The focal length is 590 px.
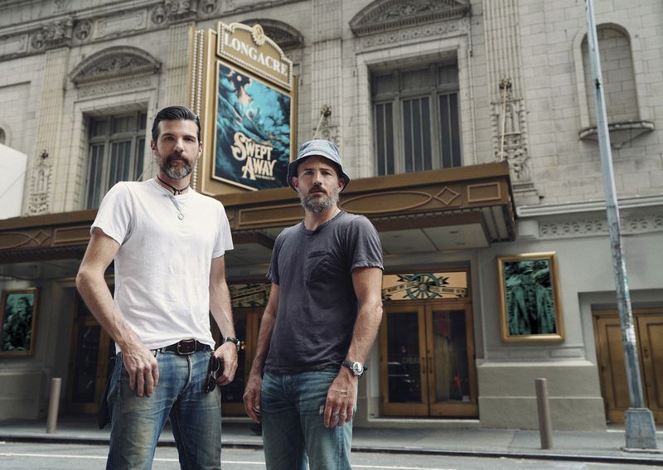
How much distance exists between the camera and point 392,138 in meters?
14.9

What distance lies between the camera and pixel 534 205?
41.4ft

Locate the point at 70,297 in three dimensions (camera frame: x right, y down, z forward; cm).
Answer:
(-751, 179, 1691)

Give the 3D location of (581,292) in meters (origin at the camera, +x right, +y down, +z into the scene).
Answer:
(5.15, 1.18, 12.12)

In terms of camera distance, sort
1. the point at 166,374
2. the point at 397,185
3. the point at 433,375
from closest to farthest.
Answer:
the point at 166,374 → the point at 397,185 → the point at 433,375

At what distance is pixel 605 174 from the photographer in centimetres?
989

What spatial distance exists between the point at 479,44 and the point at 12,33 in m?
14.6

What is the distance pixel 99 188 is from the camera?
1728cm

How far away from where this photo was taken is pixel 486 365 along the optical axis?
12258mm

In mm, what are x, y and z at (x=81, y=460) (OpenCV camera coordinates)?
(-3553, 3205, 8367)

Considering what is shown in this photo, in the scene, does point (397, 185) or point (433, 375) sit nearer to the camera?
point (397, 185)

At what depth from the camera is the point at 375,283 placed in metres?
2.63

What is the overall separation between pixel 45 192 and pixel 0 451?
29.7 feet

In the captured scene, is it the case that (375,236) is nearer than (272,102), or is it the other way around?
(375,236)

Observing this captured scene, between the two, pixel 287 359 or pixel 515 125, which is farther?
pixel 515 125

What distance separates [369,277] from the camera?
2.62 m

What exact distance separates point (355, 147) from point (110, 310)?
12.5 meters

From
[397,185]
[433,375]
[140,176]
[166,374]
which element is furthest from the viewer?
[140,176]

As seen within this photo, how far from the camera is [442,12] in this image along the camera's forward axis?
46.9 feet

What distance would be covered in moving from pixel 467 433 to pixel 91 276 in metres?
10.3

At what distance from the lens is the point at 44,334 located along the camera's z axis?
16.4 meters

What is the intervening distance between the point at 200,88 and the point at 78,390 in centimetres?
936

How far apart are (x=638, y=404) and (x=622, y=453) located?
3.25ft
